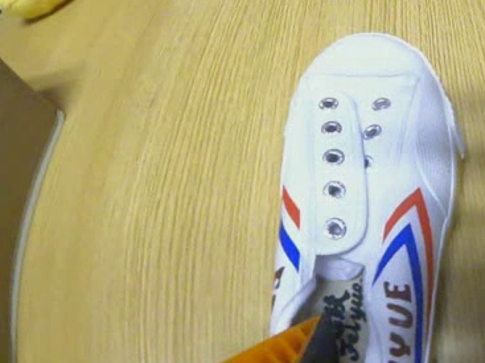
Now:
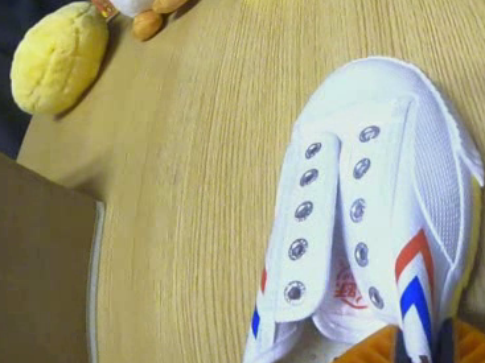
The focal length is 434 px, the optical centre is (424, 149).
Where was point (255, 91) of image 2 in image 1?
[252, 41]
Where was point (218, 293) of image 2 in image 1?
[180, 220]
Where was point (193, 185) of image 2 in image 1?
[169, 115]
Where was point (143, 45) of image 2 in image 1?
out of view
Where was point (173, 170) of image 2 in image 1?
[149, 98]
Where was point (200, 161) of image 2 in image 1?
[180, 94]
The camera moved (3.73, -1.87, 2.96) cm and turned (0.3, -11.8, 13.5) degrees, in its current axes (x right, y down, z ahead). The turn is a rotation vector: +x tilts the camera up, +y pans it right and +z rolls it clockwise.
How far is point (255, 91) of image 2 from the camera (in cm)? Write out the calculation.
Same point in image 1: (252, 41)
Lens distortion: too large to triangulate
Depth by eye: about 29.3 cm
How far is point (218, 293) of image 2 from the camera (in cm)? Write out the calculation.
Same point in image 1: (180, 220)
Lens distortion: too large to triangulate
Depth by eye: about 22.5 cm
